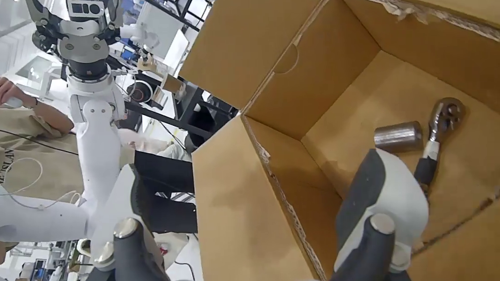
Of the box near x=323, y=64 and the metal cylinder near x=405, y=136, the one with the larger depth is the box.
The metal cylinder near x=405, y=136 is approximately 38 millimetres in width.
